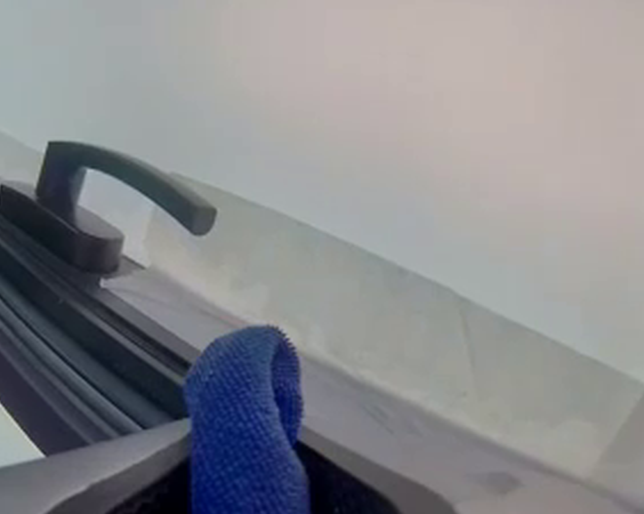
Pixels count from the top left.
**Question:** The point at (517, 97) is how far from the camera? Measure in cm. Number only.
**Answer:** 12.5

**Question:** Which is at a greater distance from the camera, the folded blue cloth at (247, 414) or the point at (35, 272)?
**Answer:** point at (35, 272)

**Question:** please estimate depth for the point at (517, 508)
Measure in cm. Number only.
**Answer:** 10.8

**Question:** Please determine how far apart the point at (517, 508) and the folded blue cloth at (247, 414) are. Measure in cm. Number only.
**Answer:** 11.4

